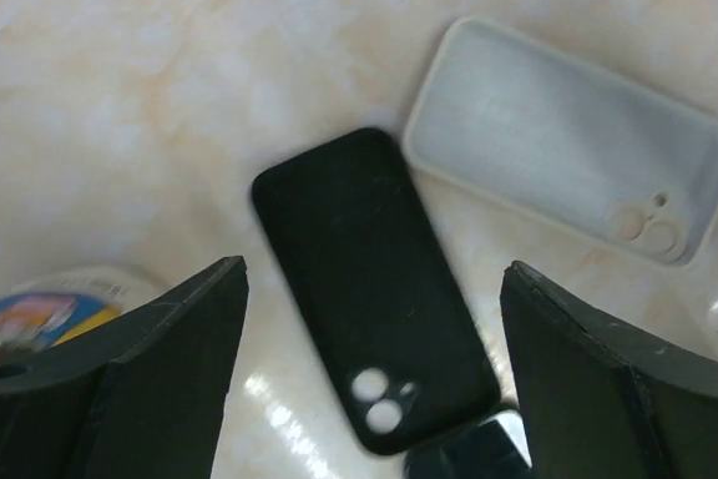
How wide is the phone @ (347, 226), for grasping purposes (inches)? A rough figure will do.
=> 3
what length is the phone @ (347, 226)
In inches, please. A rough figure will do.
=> 6
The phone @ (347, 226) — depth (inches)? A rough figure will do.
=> 10
